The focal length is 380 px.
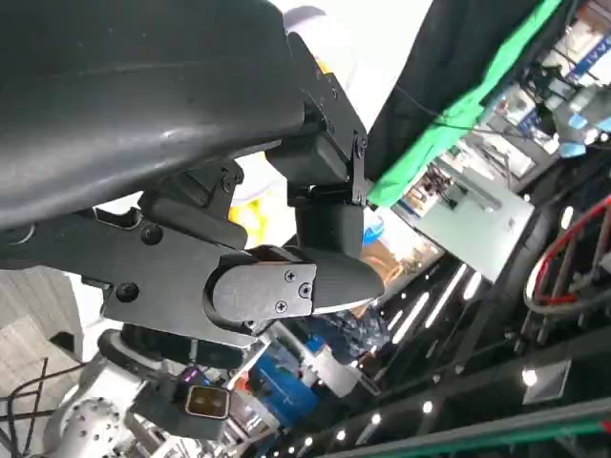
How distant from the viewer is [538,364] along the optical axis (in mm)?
2618

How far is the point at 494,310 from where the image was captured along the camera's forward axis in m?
3.70

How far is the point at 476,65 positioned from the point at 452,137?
0.38m

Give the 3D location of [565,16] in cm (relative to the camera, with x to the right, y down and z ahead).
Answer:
(59.6, -50.2, 86.9)

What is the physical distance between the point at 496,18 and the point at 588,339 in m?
2.54

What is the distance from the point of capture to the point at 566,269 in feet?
11.42

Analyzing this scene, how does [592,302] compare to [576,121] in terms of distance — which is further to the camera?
[592,302]

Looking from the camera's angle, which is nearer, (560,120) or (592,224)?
(560,120)

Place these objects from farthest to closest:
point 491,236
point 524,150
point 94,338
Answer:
point 524,150
point 491,236
point 94,338

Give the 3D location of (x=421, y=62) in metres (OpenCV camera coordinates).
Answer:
(0.236, -0.359, 0.796)

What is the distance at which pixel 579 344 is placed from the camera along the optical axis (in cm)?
245.0

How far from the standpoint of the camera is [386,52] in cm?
51.5

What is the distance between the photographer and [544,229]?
444.4 cm

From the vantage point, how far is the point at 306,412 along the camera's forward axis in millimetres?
4773

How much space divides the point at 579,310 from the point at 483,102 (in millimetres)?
2519

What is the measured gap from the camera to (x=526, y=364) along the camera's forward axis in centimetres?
270.2

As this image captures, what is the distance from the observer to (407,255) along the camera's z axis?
5.44 metres

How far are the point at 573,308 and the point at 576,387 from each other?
0.72 metres

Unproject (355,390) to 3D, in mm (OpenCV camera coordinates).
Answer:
(556, 1994, 4643)

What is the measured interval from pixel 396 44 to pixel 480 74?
341 millimetres

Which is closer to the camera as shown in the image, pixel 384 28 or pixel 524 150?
pixel 384 28

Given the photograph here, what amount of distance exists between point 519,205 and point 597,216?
3095 millimetres

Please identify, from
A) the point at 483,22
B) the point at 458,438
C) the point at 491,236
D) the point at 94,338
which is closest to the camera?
the point at 94,338
